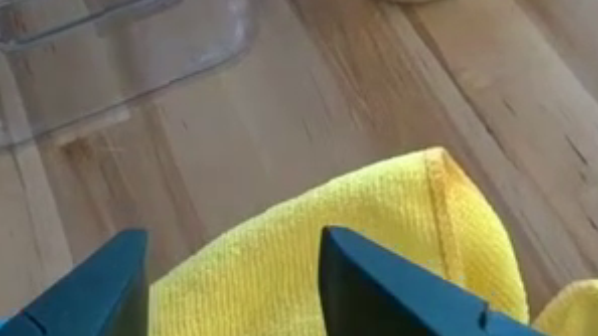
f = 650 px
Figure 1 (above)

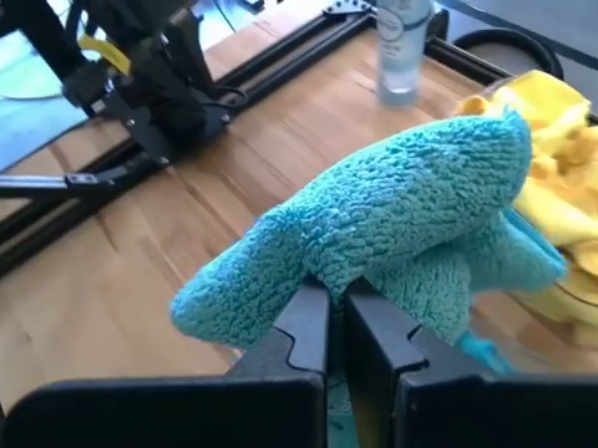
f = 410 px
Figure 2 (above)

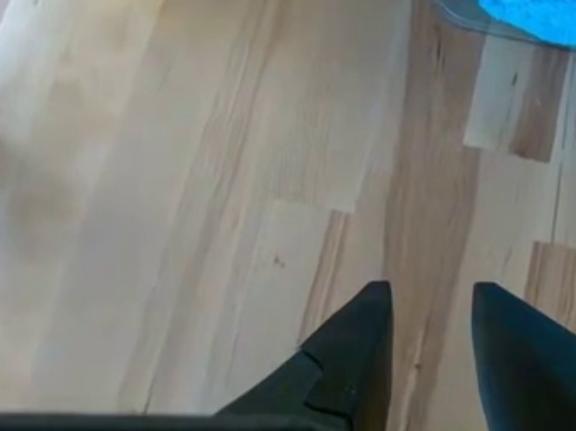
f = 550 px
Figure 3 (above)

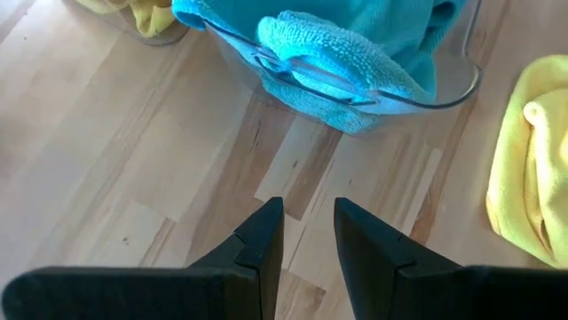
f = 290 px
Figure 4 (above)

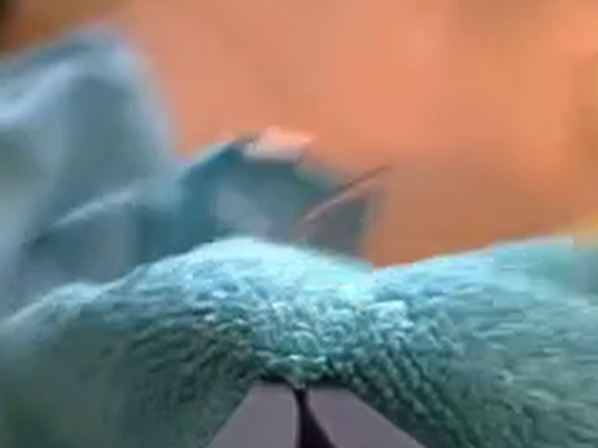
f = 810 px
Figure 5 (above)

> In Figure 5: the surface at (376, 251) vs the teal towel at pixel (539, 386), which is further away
surface at (376, 251)
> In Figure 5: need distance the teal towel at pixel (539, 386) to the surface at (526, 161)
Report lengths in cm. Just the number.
26.1
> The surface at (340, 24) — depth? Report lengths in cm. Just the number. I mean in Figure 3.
28.9
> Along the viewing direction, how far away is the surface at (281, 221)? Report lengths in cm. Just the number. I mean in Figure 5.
33.7
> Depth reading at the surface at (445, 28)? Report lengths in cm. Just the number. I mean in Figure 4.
23.1
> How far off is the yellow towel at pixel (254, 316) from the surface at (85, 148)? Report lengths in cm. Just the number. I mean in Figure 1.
11.9
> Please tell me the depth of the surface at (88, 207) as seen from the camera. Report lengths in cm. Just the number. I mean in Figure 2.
55.0
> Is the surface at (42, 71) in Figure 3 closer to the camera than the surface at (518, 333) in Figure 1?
No
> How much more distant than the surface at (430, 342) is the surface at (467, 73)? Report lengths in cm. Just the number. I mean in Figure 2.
52.2
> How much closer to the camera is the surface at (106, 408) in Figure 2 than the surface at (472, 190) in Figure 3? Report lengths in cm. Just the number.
22.1
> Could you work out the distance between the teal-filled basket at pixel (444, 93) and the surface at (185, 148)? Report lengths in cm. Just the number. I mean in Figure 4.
23.9
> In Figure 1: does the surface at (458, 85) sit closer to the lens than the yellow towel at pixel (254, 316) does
No
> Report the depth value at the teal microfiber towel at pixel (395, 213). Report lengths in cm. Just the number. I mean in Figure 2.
10.5
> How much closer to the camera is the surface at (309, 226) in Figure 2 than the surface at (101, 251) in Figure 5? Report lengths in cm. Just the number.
19.8
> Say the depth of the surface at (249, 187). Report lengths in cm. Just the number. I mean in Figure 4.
24.1
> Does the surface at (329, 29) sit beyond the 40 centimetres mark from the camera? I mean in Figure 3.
No
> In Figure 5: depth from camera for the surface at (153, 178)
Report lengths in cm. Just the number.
32.9
